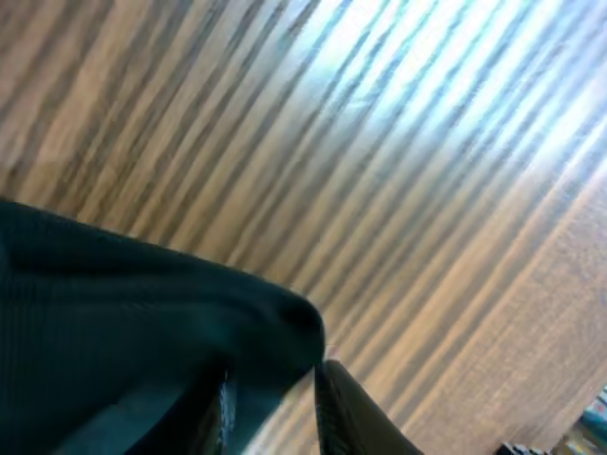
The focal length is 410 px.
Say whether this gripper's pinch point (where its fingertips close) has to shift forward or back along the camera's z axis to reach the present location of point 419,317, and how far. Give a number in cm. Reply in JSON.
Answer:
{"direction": "forward", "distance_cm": 3.4}

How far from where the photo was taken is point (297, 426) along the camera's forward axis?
0.125m

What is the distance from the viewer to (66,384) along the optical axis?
0.083 metres

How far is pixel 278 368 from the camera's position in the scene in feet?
0.361

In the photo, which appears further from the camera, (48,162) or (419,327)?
(419,327)

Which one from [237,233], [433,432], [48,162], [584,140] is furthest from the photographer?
[433,432]

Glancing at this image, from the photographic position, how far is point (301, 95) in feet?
0.265

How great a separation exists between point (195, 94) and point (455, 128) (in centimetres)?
6.5

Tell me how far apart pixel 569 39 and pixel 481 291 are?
0.249 ft

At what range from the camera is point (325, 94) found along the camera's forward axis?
8.3 centimetres

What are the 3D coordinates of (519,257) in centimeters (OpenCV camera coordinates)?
(7.1, 1.0, 14.0)

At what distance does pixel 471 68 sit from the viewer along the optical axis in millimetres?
98

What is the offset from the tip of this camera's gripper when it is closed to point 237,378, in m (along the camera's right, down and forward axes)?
(-0.010, 0.004, 0.010)

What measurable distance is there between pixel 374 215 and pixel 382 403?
0.074 meters

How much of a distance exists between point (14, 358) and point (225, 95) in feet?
0.213

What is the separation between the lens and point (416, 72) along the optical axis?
91 millimetres

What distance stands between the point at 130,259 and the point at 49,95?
0.032 meters

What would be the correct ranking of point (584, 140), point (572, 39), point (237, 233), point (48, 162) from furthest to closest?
point (584, 140) > point (572, 39) > point (237, 233) > point (48, 162)

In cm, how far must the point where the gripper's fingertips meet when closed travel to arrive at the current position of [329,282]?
2.7

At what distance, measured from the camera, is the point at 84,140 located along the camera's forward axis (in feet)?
0.216

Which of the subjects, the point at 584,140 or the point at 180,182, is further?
the point at 584,140

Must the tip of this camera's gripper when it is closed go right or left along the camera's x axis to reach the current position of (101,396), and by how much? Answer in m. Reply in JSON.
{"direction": "left", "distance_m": 0.038}

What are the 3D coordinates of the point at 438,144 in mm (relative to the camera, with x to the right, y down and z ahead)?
(33, -20, 103)

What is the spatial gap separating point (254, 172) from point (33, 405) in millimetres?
67

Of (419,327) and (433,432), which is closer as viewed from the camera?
(419,327)

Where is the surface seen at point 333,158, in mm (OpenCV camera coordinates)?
(6, -15, 91)

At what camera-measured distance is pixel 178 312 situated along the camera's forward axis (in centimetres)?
8.8
